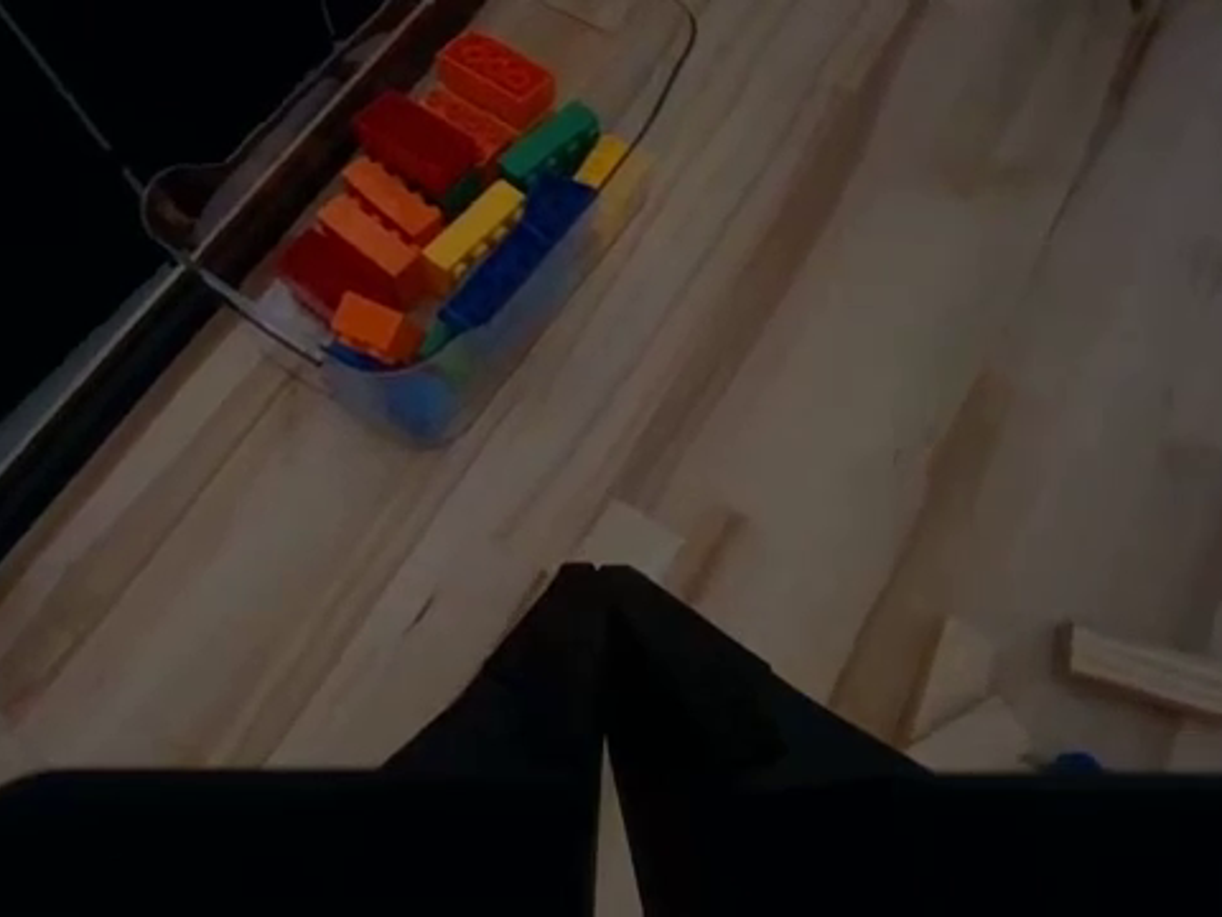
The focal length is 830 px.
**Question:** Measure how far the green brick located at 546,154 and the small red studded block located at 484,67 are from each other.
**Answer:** About 8.7 cm.

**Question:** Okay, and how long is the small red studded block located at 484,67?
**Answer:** About 7.6 cm.

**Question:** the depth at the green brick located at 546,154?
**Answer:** About 46.8 cm.

